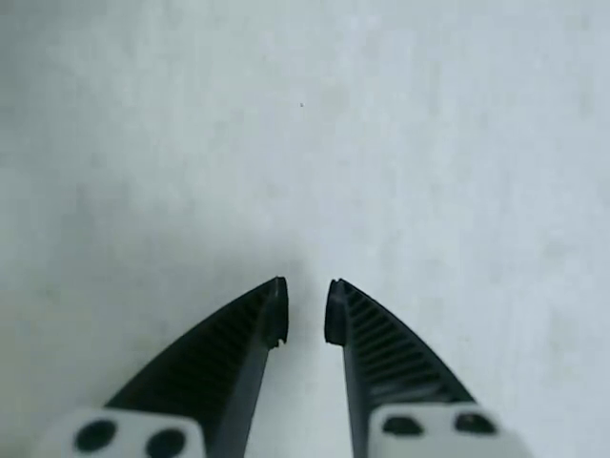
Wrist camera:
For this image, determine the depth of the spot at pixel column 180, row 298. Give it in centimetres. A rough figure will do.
Around 14 centimetres

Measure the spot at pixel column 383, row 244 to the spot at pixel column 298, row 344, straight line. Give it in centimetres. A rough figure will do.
Around 4 centimetres

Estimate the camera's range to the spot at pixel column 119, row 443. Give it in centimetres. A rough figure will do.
Around 7 centimetres

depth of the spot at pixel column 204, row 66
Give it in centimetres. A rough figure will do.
Around 15 centimetres

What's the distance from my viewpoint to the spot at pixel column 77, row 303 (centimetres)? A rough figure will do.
Around 14 centimetres

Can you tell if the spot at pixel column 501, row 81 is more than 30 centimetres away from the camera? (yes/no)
No

